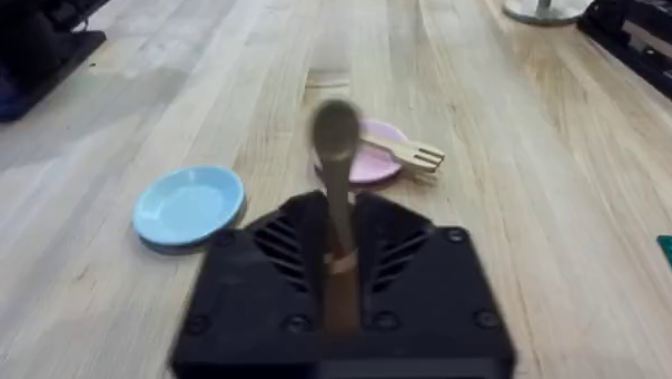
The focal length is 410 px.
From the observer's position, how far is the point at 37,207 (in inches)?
12.43

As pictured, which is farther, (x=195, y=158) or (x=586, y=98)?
(x=586, y=98)

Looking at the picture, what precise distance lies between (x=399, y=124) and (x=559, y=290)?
0.616ft

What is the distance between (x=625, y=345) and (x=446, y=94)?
25.6 centimetres

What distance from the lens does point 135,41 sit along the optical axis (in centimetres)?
53.7

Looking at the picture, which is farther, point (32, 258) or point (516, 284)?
point (32, 258)

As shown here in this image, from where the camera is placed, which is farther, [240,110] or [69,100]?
[69,100]

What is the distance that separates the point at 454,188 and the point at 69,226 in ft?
0.932

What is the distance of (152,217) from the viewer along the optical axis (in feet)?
0.953

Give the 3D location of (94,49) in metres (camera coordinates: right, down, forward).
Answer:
(-0.313, -0.181, 0.522)

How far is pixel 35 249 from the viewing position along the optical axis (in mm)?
285

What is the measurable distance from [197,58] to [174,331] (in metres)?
0.357

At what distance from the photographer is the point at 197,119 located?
0.390 metres

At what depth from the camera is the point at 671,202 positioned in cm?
27.7

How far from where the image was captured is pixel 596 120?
34.9cm

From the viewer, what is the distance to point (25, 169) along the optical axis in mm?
352

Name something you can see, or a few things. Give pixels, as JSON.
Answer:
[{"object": "wooden spoon", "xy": [336, 137]}]

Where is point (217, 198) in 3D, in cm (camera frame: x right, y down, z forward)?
(-8.8, 0.7, 30.4)
